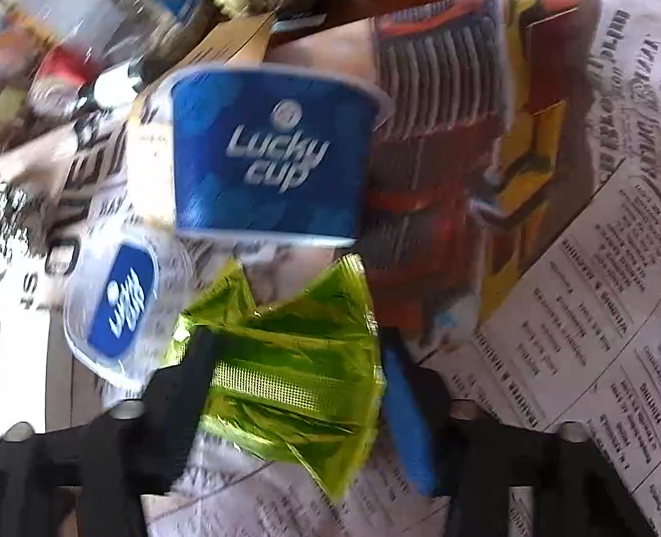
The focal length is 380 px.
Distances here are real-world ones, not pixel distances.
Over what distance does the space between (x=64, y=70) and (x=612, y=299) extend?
0.34 m

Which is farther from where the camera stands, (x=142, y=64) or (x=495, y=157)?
(x=142, y=64)

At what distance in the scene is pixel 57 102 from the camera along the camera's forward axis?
8.20 inches

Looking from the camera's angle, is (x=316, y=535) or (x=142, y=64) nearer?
(x=316, y=535)

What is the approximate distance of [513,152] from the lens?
5.01 inches

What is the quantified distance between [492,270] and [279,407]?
0.08m

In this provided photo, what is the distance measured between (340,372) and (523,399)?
6.1 centimetres

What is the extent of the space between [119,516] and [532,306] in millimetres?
124

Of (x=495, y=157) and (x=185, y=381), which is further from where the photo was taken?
(x=495, y=157)

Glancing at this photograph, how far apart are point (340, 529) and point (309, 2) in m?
0.24

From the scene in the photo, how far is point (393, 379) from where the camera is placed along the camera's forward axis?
0.10m

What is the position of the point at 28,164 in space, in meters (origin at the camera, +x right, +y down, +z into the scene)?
(-0.230, -0.078, 0.218)

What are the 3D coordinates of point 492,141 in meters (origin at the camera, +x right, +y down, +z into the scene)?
(0.063, -0.047, 0.131)

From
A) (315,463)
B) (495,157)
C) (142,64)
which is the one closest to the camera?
(315,463)

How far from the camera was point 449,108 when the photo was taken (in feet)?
0.46

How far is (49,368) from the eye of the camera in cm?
17.5

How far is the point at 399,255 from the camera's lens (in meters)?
0.13

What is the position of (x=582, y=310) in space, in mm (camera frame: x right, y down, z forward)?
(85, 15, 107)

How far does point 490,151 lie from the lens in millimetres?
130

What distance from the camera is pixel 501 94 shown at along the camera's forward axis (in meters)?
0.13

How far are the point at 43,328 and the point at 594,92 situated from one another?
31.6 cm

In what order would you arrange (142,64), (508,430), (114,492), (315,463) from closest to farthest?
(114,492), (508,430), (315,463), (142,64)

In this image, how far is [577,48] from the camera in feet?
0.39
